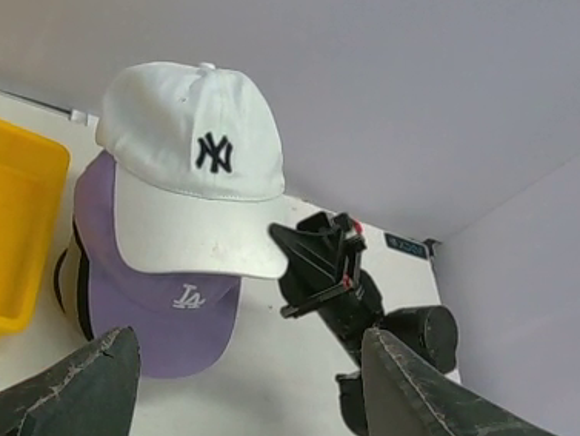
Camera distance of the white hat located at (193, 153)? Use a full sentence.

The depth of the white hat located at (193, 153) is 52.5 cm.

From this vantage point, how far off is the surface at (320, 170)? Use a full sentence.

From the viewpoint of this photo, the surface at (320, 170) is 100.4 cm away.

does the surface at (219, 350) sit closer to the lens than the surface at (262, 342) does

Yes

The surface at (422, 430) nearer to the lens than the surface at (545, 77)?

Yes

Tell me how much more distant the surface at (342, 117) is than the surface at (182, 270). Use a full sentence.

The front-to-back separation from the surface at (182, 270) back to the surface at (342, 117) is 39.7 cm.

